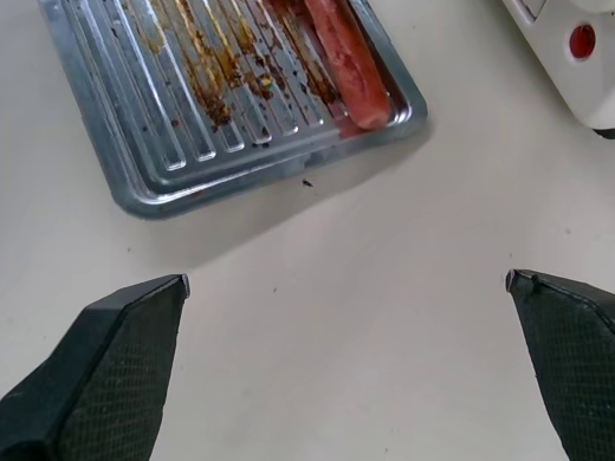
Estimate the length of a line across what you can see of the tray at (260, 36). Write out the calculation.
Physical size ≈ 14.7 cm
Opposite edges: (76, 98), (366, 1)
Size in pixels = √((366 − 76)² + (98 − 1)²) = 306 px
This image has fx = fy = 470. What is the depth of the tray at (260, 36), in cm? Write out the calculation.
Distance from the camera = focal length × physical size / size in pixels = 470 × 14.7 / 306 = 22.6 cm
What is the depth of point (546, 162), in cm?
24.3
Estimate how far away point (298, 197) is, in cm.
22.3
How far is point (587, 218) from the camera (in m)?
0.231
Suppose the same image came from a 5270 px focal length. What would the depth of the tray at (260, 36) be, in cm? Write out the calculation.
Distance from the camera = focal length × physical size / size in pixels = 5270 × 14.7 / 306 = 253.2 cm
